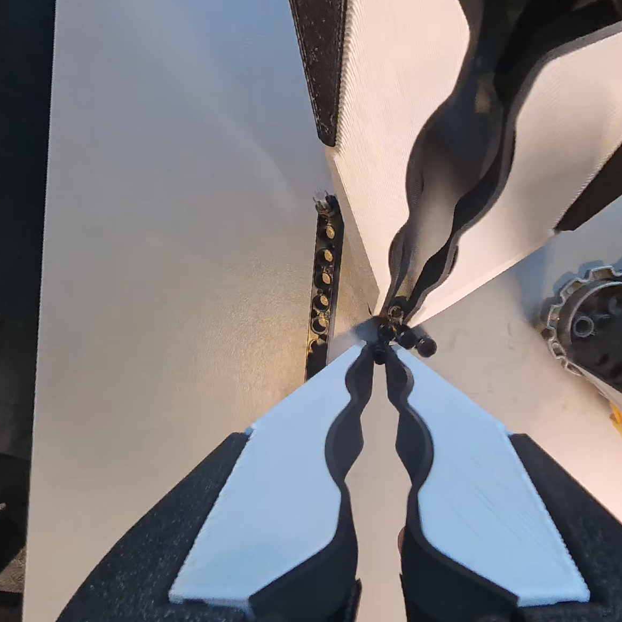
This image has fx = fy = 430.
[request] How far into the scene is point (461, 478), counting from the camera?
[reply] 3.0 in
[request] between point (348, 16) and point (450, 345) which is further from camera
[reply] point (450, 345)
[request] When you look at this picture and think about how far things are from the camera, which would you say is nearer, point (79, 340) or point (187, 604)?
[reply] point (187, 604)
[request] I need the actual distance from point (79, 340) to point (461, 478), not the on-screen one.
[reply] 6.2 in
